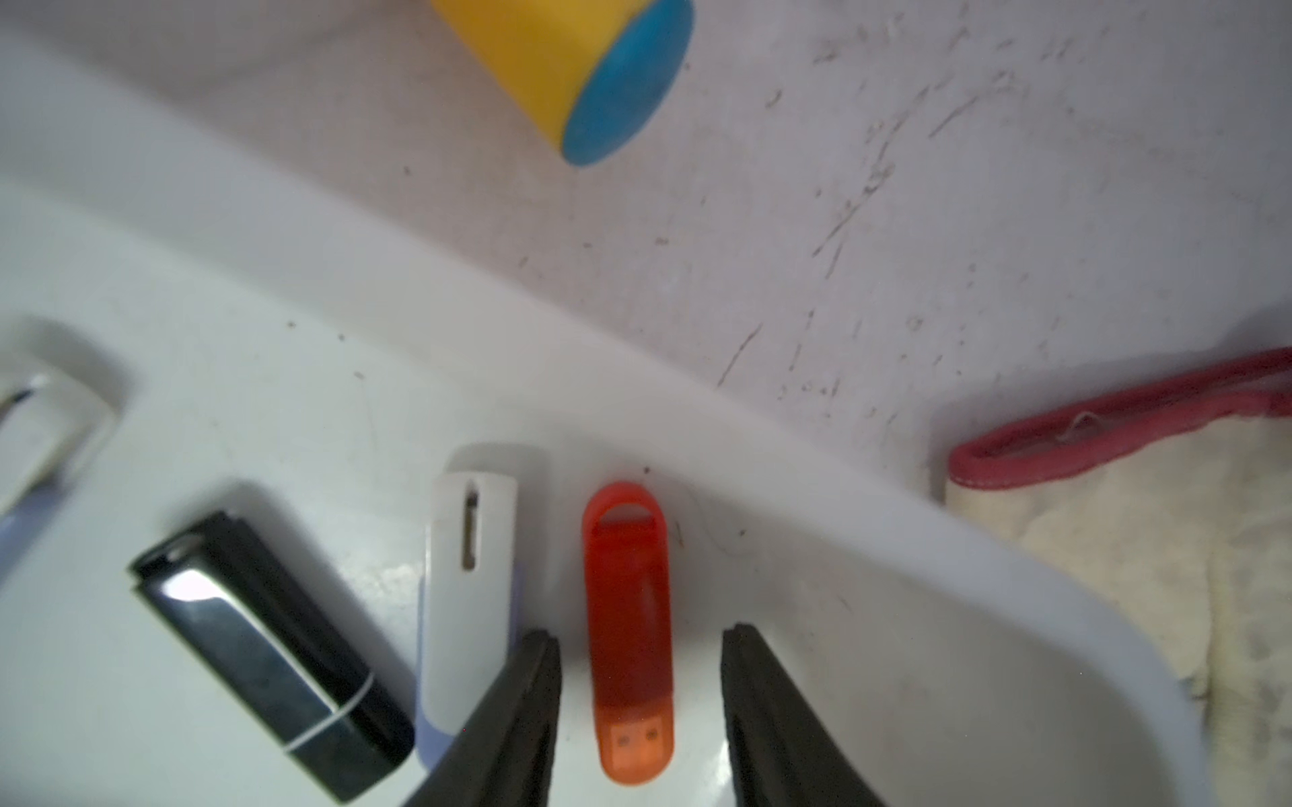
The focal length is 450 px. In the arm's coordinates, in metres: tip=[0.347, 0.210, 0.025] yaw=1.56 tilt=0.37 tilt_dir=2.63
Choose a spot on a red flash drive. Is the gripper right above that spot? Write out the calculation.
Red flash drive: pixel (626, 528)
Where the gripper would land: (642, 654)
Offset right in the picture ≈ -0.003 m
Offset up in the picture ≈ 0.026 m
Picture right, in the arm's axes = (cos(yaw), sin(yaw)) = (cos(1.56), sin(1.56)) = (0.011, 1.000)
Picture up, in the arm's axes = (-sin(yaw), cos(yaw)) = (-1.000, 0.011)
Move = offset right × picture right + offset up × picture up = -0.003 × (0.011, 1.000) + 0.026 × (-1.000, 0.011) = (-0.026, -0.003) m
Target = tip + move = (0.347, 0.210) + (-0.026, -0.003) = (0.321, 0.207) m
Distance to move = √((-0.026)² + (-0.003)²) = 0.026 m
Lined up (within 0.02 m)? 0.026 ≥ 0.02, so no
